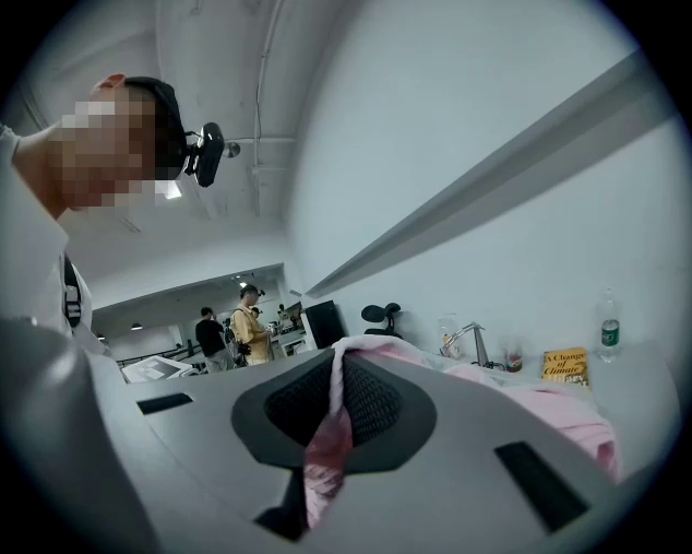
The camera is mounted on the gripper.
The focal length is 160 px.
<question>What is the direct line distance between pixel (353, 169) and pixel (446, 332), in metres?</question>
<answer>Approximately 1.060 m.</answer>
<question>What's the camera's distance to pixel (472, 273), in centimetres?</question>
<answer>Approximately 63.2 cm.</answer>
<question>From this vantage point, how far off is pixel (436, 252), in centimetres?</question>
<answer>Approximately 77.3 cm.</answer>
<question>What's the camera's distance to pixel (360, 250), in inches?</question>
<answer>Approximately 42.5 in.</answer>
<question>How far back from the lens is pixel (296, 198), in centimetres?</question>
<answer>Approximately 199.2 cm.</answer>
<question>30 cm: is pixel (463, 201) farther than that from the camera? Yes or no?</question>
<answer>Yes.</answer>
